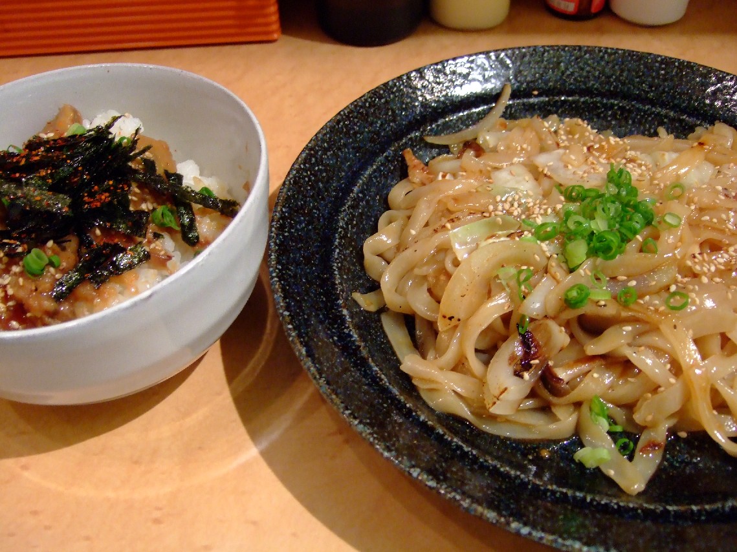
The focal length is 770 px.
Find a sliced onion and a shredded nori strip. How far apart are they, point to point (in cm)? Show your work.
Sliced onion: pixel (478, 125), depth: about 37.6 cm
Shredded nori strip: pixel (100, 266), depth: about 28.3 cm
Difference in the image plane: about 16.7 cm
Depth difference = 37.6 - 28.3 = 9.3 cm
Total distance = sqrt(difference in the image plane^2 + depth difference^2) = sqrt(16.7^2 + 9.3^2) = 19.1 cm
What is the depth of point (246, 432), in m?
0.298
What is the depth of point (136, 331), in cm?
25.3
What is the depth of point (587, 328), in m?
0.304
